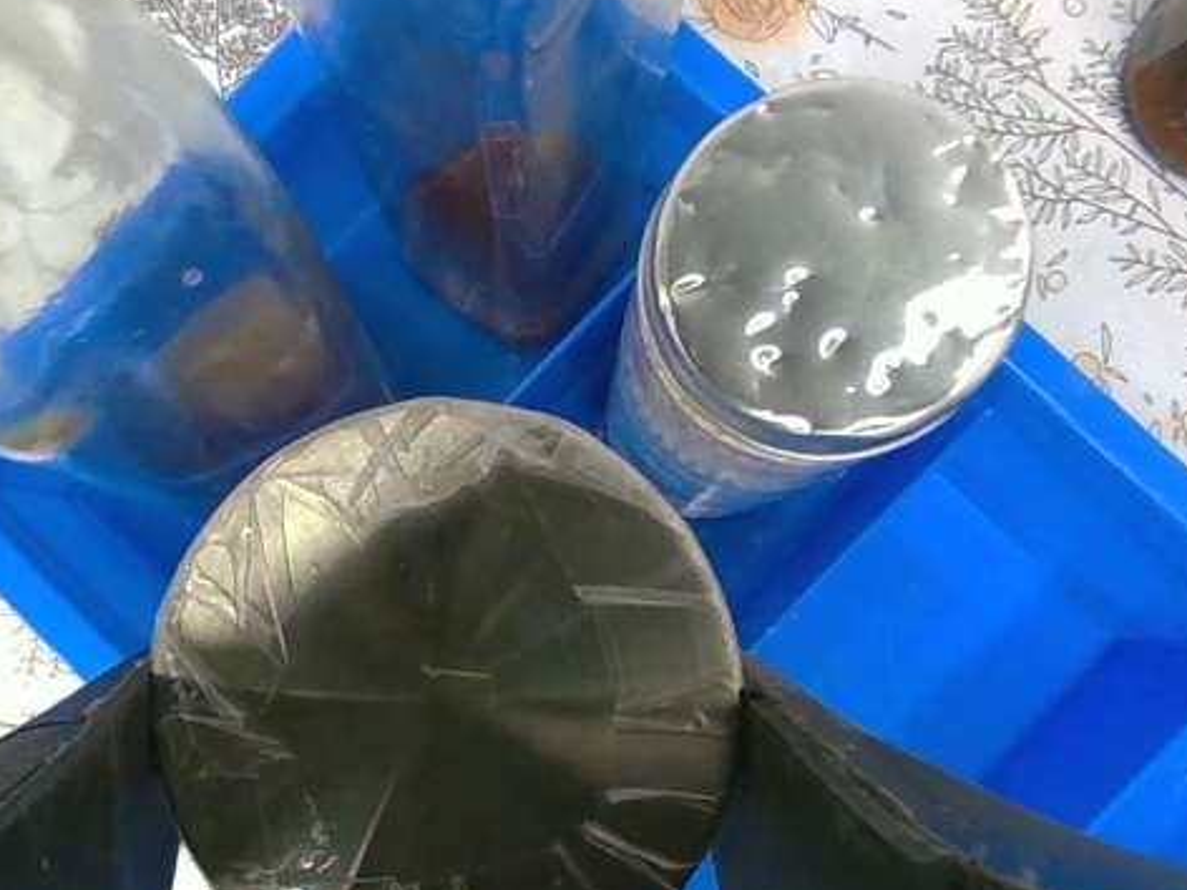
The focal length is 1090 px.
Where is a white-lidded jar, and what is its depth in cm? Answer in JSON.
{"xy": [836, 252], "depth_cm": 16.6}
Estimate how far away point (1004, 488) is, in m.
0.28
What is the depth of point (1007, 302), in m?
0.16
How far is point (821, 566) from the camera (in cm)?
27.2
